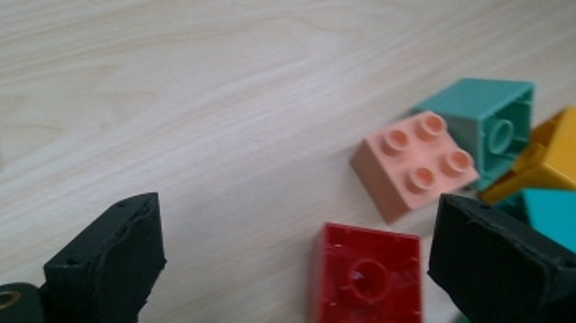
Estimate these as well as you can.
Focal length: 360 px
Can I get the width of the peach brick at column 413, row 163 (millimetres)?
35
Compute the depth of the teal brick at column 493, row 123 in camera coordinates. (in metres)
0.132
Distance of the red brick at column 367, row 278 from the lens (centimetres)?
11.5
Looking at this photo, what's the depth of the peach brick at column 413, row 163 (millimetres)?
125
